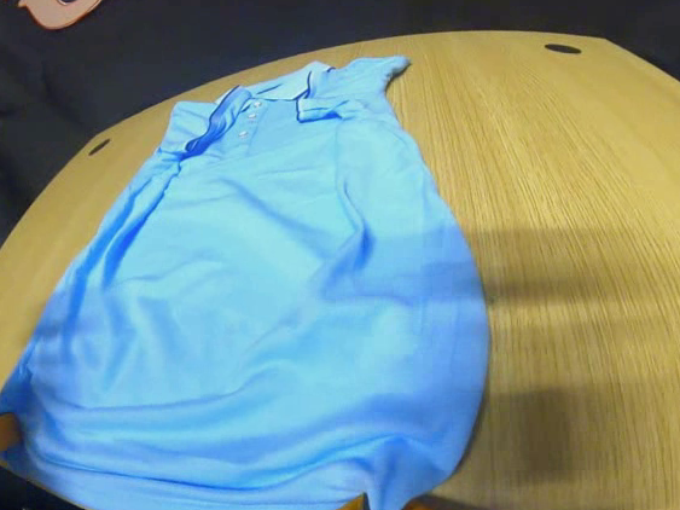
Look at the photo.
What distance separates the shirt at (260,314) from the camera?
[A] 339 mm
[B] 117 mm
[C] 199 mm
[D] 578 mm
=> [C] 199 mm
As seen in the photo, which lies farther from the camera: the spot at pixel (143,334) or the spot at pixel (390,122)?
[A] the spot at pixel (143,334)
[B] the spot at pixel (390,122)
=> [B] the spot at pixel (390,122)
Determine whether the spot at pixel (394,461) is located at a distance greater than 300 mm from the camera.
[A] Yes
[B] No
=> [B] No
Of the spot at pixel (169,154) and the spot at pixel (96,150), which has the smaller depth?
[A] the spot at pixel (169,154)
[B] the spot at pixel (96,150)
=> [A] the spot at pixel (169,154)
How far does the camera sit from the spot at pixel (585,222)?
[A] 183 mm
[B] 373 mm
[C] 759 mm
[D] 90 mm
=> [A] 183 mm
